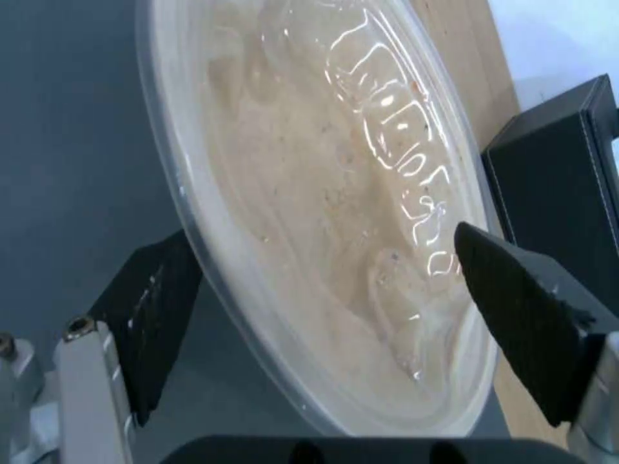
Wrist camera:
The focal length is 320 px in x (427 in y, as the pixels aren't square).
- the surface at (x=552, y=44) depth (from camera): 38.8 centimeters
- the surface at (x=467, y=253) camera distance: 11.8 centimeters
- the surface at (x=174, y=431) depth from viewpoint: 14.3 centimeters
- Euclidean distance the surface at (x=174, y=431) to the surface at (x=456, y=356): 14.4 centimeters
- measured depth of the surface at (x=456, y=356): 16.8 centimeters
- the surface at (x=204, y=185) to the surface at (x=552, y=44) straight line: 47.2 centimeters
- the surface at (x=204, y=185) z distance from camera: 10.6 centimeters
